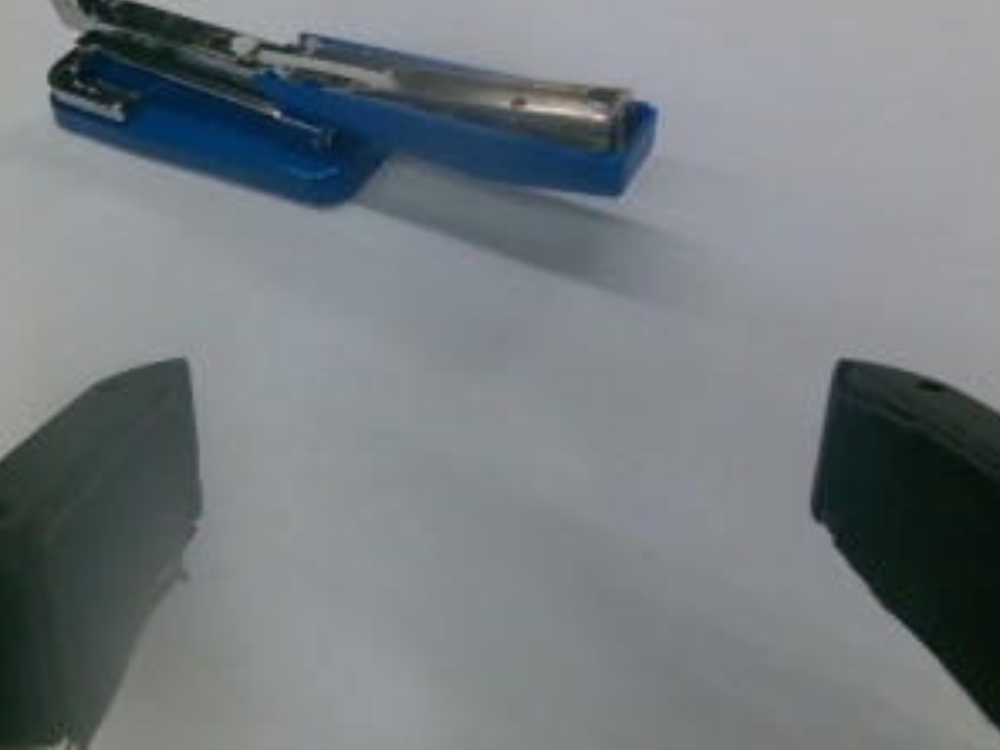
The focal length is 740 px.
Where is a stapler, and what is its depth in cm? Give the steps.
Position in the image: (282, 116)
Edges: (320, 203), (355, 44)
Size in the image = sqrt((355 - 320)^2 + (203 - 44)^2) = 163 px
True size ≈ 4.7 cm
Distance = focal length * true size / size in the image = 740 * 4.7 / 163 = 21.3 cm
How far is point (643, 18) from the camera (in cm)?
26.3
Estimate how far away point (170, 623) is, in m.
0.152
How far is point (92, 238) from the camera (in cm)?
22.8
